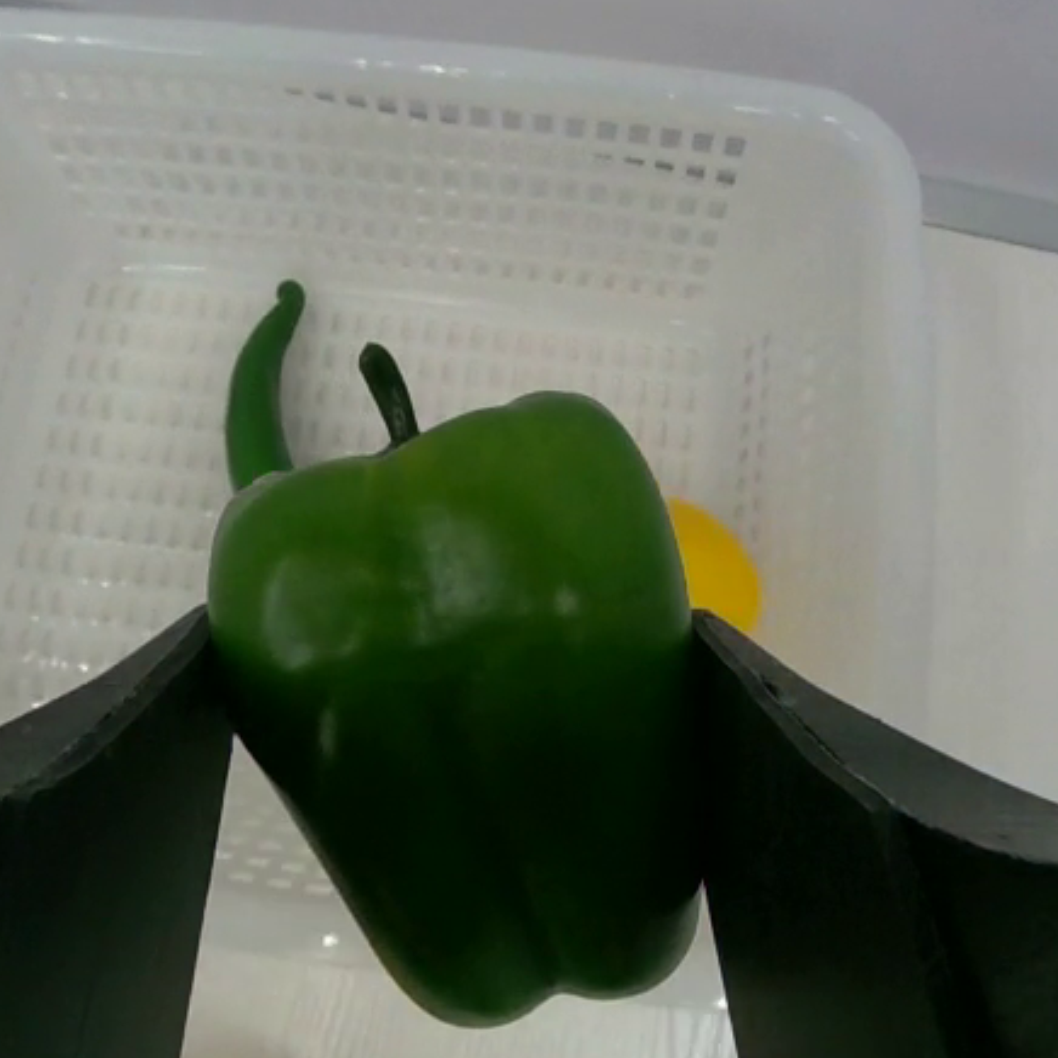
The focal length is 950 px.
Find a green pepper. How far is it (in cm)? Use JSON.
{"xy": [462, 709], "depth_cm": 11.5}
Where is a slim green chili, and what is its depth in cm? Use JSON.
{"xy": [256, 382], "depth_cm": 35.1}
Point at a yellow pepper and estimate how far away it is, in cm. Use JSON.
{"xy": [717, 569], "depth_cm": 28.1}
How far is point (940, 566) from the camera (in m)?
0.351
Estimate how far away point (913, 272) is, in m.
0.271
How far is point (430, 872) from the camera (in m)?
0.122
